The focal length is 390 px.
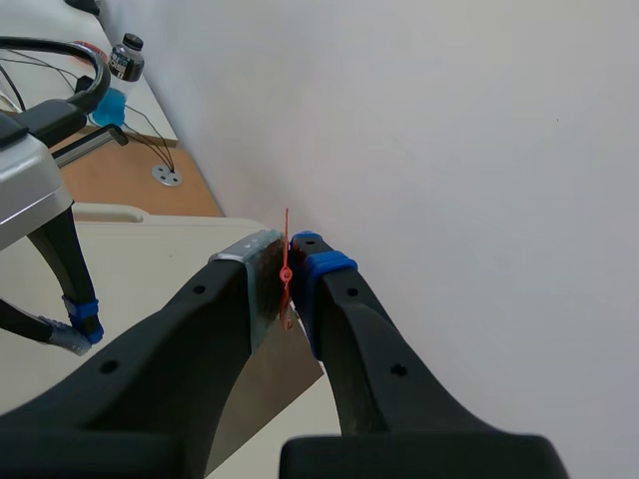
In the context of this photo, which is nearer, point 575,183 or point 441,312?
point 575,183

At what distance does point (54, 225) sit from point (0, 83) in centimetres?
90.0

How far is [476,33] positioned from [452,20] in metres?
0.045

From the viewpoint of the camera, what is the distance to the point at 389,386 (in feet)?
0.201

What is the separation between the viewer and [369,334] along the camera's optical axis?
7.4 centimetres

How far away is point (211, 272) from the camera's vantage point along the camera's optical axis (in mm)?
95

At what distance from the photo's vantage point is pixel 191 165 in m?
1.028

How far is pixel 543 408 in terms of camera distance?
1.694 ft

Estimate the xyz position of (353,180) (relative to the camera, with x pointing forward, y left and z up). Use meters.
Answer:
(0.701, -0.050, 0.102)

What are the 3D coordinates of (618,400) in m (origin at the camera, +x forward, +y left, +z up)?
(0.465, -0.353, -0.197)

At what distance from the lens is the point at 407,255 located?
0.638m

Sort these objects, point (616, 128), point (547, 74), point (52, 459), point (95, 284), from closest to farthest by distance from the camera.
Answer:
1. point (52, 459)
2. point (95, 284)
3. point (616, 128)
4. point (547, 74)

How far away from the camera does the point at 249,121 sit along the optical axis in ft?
2.886

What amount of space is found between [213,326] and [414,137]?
58.3 cm

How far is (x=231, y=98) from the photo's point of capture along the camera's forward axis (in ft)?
3.002

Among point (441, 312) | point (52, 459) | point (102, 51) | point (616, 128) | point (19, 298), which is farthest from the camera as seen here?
point (102, 51)

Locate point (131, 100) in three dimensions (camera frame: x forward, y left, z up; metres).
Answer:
(1.048, 0.528, 0.372)

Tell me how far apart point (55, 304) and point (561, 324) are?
1.906 ft

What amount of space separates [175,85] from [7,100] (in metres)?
0.395

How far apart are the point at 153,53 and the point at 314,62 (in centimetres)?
67.2

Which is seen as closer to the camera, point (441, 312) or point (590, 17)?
point (590, 17)

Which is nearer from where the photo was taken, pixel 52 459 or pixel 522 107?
pixel 52 459

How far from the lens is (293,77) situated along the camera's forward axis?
2.563ft
